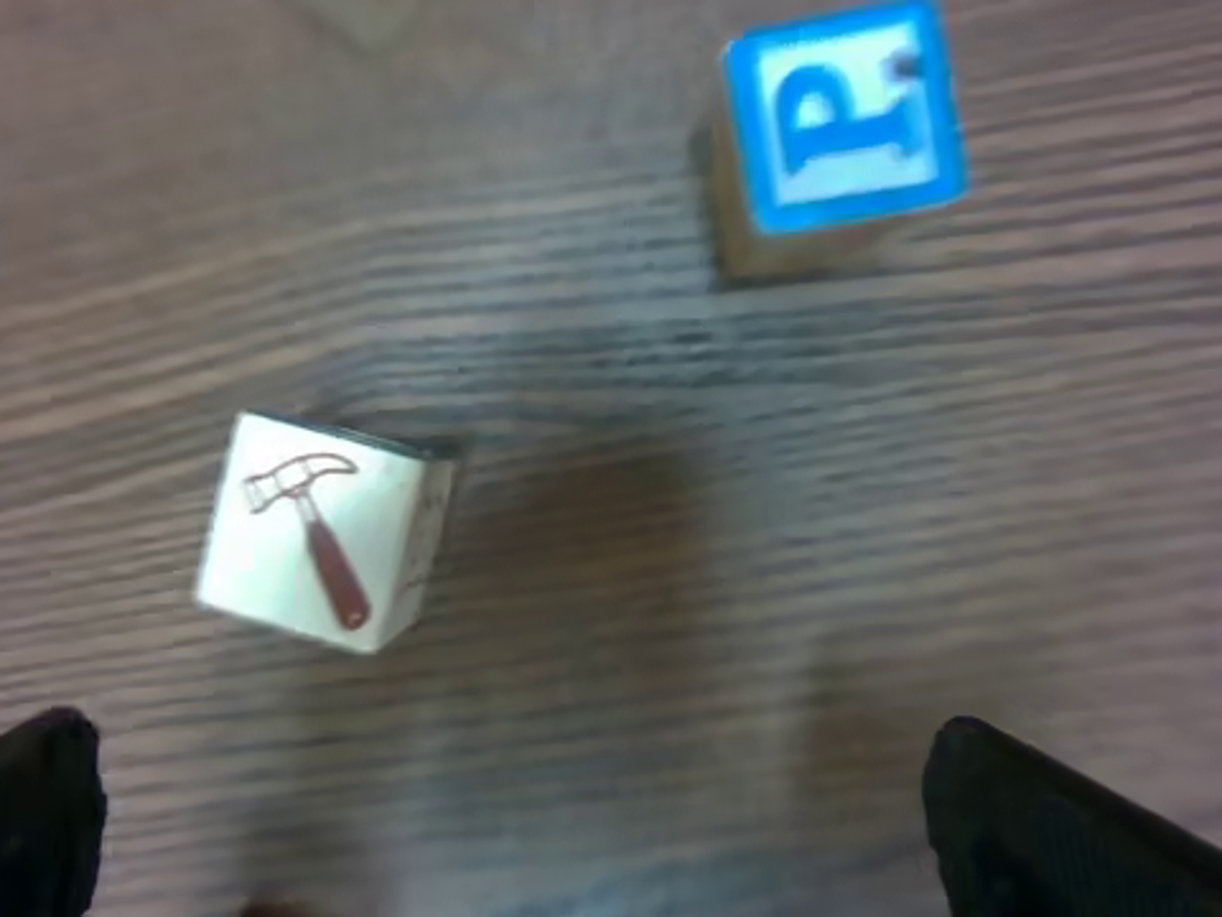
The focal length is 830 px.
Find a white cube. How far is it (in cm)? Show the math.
Location: (332, 495)
Edge pixels: (297, 632), (351, 431)
Apparent size = √((351 - 297)² + (632 - 431)²) = 208 px
Actual size ≈ 3.1 cm
Depth = focal length × actual size / apparent size = 830 × 3.1 / 208 = 12.4 cm
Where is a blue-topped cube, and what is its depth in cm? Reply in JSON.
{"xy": [841, 156], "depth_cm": 11.7}
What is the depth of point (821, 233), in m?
0.12
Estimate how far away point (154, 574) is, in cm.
15.7
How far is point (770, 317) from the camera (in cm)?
14.7
